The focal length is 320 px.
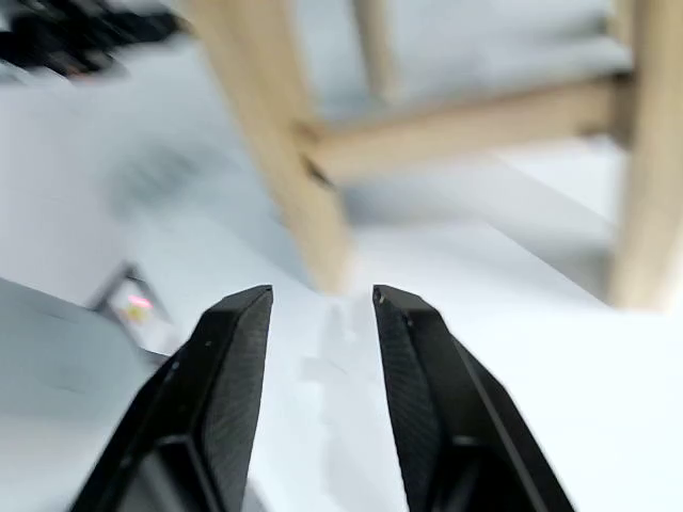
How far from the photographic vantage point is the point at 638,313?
0.144 meters

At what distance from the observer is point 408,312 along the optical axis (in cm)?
7.3

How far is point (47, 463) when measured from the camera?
13.8cm

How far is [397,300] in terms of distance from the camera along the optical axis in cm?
8.3

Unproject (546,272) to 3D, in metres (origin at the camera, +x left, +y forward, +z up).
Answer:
(-0.110, 0.168, 0.001)

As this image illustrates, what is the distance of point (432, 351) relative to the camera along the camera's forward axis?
65 millimetres

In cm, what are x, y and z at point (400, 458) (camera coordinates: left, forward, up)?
(-1.5, 7.2, -4.1)

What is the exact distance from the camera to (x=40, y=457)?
13.6cm

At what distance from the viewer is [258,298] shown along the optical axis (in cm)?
8.5

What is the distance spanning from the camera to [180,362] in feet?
0.205

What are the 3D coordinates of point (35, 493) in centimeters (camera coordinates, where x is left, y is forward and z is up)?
(12.5, 13.1, -9.2)

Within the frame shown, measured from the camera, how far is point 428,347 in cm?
6.5
